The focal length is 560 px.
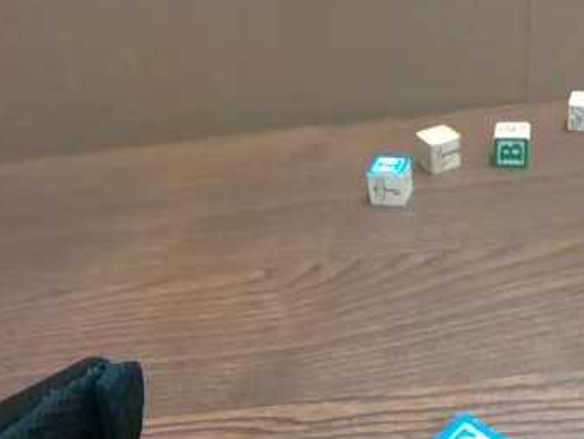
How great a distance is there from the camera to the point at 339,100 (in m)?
0.63

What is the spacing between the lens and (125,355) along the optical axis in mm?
371

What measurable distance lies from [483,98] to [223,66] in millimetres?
294

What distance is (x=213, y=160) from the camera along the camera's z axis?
59.9cm

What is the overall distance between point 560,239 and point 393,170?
0.14 meters

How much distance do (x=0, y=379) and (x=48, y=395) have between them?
0.34 meters

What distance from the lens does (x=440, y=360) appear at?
1.013 ft

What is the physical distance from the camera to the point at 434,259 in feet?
1.26

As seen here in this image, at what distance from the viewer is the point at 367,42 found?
587 mm

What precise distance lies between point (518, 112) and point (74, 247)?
17.57 inches

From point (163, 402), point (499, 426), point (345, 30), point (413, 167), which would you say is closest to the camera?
point (499, 426)

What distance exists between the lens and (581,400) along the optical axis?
26.6 centimetres

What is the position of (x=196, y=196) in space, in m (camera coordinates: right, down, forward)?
(-0.086, -0.022, 0.538)

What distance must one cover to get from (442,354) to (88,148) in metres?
0.56

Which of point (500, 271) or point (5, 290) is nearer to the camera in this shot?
point (500, 271)

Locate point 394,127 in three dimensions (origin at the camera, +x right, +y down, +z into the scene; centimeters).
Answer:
(11.1, -9.8, 58.5)

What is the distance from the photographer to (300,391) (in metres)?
0.32

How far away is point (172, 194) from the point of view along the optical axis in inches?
21.66

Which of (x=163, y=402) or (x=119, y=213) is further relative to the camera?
(x=119, y=213)

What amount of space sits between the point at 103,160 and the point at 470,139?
1.307 ft

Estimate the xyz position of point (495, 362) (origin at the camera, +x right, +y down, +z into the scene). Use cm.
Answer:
(11.3, 8.0, 29.8)

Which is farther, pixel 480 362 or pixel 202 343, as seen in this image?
pixel 202 343

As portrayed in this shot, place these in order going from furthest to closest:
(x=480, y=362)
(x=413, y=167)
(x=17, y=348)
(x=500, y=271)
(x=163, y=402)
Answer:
(x=413, y=167), (x=17, y=348), (x=500, y=271), (x=163, y=402), (x=480, y=362)
